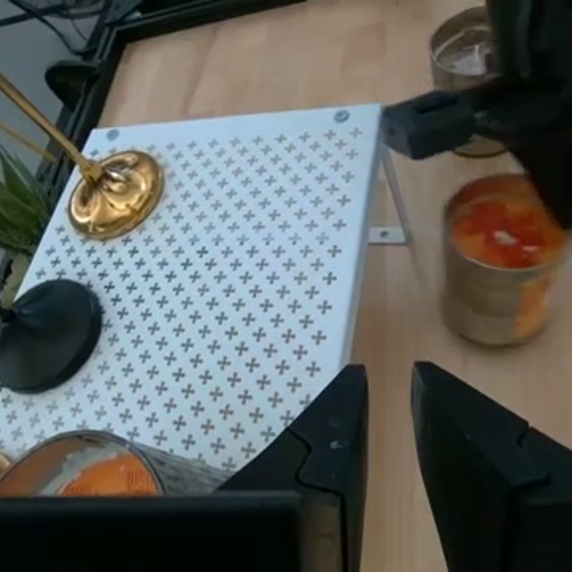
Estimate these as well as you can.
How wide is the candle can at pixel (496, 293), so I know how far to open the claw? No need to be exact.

66 mm

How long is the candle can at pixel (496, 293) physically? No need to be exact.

111 mm

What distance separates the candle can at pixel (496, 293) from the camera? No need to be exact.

312 mm

